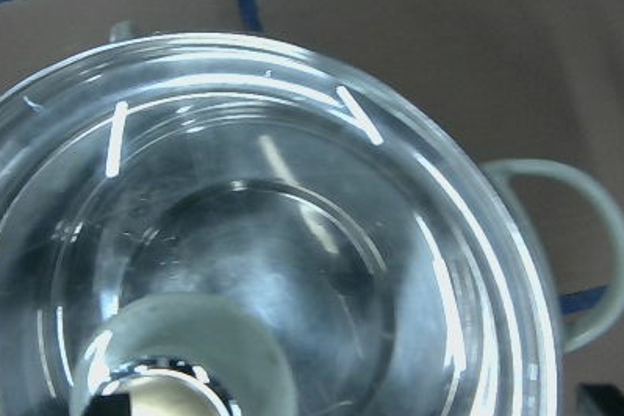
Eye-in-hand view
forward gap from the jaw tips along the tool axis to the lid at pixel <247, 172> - 18 centimetres
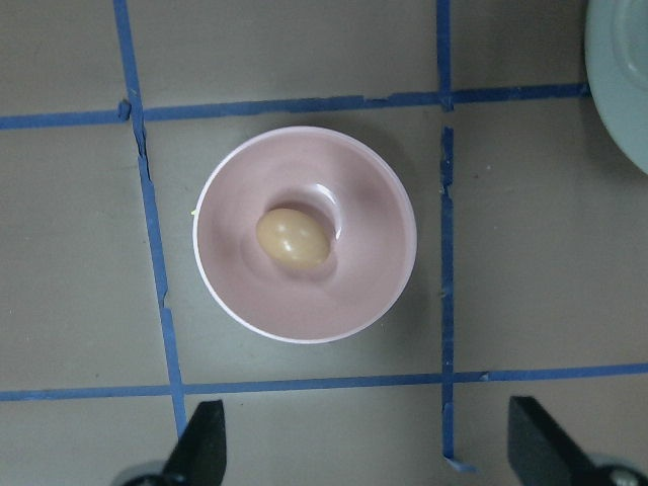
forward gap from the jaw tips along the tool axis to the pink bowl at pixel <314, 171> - 21 centimetres
